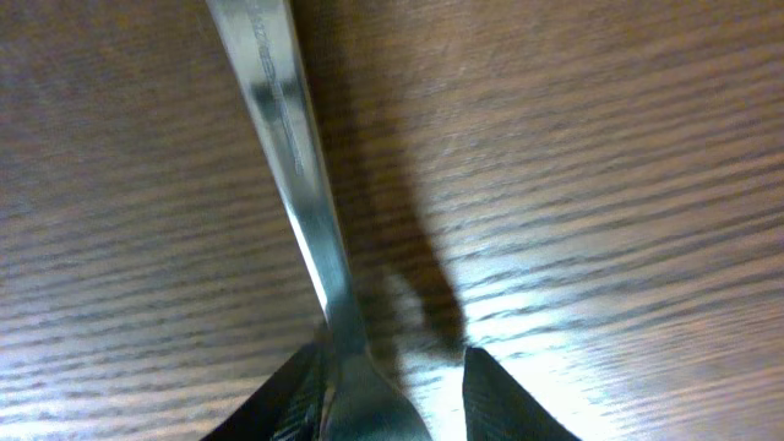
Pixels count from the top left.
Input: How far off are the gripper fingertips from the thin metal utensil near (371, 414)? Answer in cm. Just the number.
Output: 1.3
